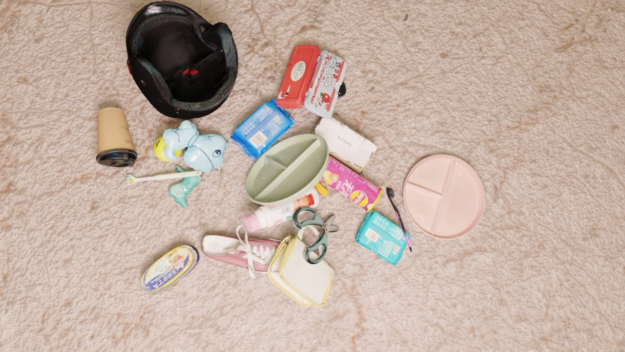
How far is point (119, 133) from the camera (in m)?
1.044
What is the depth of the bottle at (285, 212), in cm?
108.8
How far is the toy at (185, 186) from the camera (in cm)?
112.1
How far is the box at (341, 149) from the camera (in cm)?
117.2
